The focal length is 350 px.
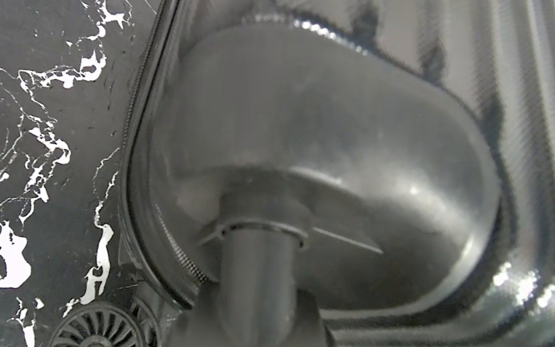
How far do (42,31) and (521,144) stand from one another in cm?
30.6

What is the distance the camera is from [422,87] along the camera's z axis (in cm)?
7.9

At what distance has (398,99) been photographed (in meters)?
0.077

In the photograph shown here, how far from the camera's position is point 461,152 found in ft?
0.257

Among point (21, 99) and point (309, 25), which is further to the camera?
point (21, 99)

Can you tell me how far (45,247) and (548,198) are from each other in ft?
0.823

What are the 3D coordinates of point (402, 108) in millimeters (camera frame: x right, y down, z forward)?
(25, -12, 76)

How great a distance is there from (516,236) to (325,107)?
54mm

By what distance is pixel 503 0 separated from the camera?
4.16 inches

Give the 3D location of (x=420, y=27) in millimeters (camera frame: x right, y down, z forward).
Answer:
(32, -31, 87)

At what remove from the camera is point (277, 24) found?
7.3 cm

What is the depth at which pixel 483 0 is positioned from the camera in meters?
0.101

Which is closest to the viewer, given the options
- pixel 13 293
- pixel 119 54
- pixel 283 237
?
pixel 283 237

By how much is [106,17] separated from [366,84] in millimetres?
288

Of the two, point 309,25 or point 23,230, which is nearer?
point 309,25

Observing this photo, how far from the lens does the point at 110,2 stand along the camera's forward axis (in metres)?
0.299

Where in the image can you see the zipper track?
(148, 76)

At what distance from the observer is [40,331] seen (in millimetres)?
192
